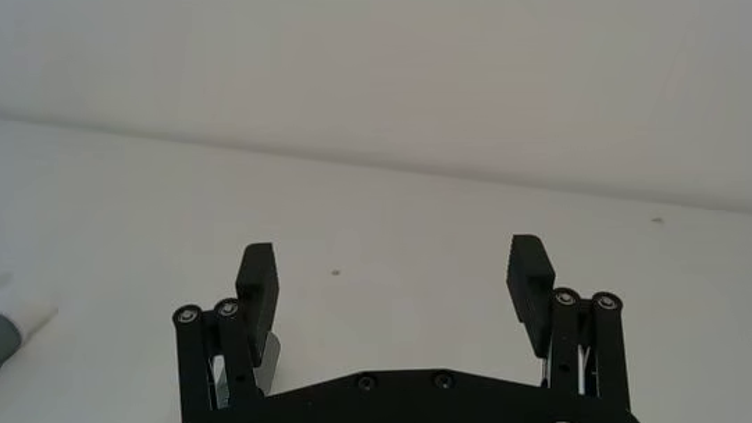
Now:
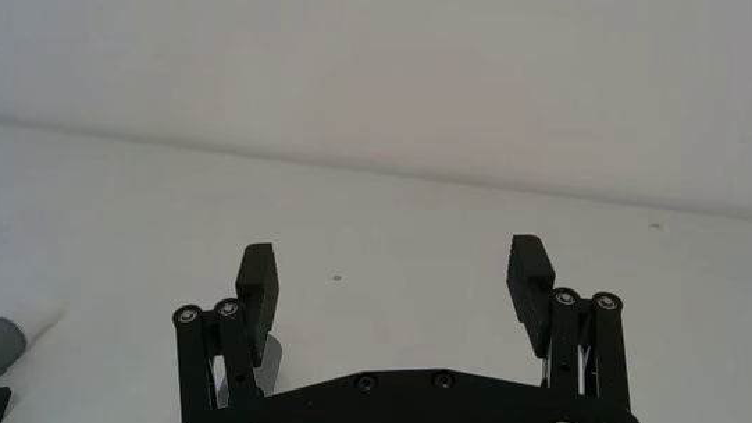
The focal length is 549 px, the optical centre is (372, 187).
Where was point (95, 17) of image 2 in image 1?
[91, 10]
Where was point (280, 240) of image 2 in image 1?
[279, 238]
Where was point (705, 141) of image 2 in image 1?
[707, 136]
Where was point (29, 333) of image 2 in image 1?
[25, 329]
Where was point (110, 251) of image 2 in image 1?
[107, 246]
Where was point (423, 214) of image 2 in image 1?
[422, 210]
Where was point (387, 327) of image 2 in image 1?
[385, 324]
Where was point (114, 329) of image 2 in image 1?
[111, 325]
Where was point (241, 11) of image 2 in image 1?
[239, 4]
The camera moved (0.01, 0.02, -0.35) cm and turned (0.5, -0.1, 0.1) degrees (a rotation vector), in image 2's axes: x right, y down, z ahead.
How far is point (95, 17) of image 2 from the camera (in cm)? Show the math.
In image 1: (91, 10)
Lens distortion: small
Without the rotation = (91, 10) rotated by (-0.5, 0.1, -0.1) degrees = (93, 16)
Shift in x = 93 - 95 = -2 px, too small to triangulate
Estimated depth ~ 50.3 cm
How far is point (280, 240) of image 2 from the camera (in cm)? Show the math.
In image 1: (279, 238)
Lens distortion: small
Without the rotation = (279, 238) rotated by (-0.5, 0.1, -0.1) degrees = (280, 243)
Shift in y = 243 - 240 = 3 px, too small to triangulate
Estimated depth ~ 42.3 cm
